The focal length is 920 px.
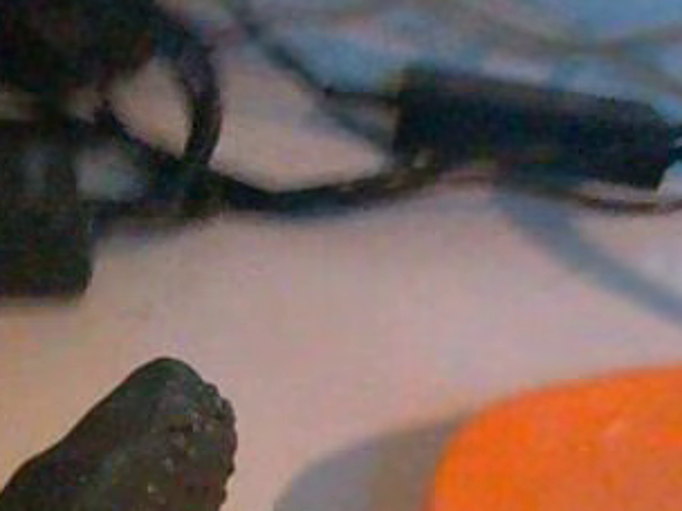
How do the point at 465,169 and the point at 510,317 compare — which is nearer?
the point at 510,317

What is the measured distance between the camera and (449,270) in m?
0.333

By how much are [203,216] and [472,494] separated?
0.175 meters

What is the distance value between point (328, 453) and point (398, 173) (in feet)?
0.610

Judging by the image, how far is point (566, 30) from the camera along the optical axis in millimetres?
451

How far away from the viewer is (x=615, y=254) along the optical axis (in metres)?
0.367

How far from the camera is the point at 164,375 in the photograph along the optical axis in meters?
0.095

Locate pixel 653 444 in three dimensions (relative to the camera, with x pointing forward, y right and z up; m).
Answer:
(0.215, 0.077, -0.047)

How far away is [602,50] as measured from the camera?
1.473ft

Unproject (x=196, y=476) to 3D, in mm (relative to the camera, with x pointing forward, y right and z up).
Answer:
(89, -14, -22)

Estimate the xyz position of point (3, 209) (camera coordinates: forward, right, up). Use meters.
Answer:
(0.266, -0.093, 0.012)

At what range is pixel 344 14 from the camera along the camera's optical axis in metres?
0.478

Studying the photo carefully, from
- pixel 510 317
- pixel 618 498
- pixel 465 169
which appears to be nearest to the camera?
pixel 618 498

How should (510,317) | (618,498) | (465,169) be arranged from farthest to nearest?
(465,169) > (510,317) > (618,498)

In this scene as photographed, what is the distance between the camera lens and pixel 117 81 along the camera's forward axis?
436 mm

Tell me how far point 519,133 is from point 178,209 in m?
0.177

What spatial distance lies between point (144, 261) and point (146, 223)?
2.6cm

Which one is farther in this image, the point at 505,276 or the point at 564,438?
the point at 505,276

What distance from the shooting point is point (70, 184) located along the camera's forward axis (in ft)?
0.942

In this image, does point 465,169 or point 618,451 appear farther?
point 465,169

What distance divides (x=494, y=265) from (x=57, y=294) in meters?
0.155

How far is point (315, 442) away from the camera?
226 millimetres

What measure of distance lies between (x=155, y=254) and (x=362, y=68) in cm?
20.3
